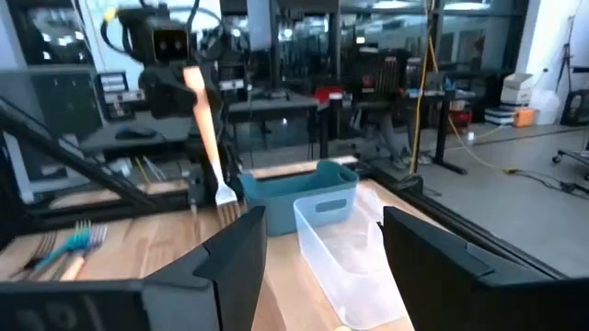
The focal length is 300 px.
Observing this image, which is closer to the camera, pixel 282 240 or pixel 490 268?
pixel 490 268

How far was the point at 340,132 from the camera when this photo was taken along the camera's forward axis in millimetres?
3718

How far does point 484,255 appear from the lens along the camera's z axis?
0.221 ft

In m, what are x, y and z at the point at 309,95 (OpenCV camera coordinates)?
(0.085, -0.630, 2.696)

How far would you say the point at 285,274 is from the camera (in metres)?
0.424

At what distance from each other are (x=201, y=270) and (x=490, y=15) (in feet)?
18.266

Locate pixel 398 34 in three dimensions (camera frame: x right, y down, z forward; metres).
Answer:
(1.238, -1.654, 3.759)

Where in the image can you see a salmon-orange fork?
(207, 129)

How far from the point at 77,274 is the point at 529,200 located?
9.766 feet

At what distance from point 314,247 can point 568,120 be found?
19.008ft

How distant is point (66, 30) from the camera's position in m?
2.899

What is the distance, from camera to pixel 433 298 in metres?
0.072

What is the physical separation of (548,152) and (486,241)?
13.321 feet

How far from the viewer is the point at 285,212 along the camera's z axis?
501 mm

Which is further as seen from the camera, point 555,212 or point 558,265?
point 555,212

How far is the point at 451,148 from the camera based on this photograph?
3.797 metres

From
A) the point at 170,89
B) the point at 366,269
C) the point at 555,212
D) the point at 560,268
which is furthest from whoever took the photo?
the point at 555,212

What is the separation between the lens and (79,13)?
2.794 meters
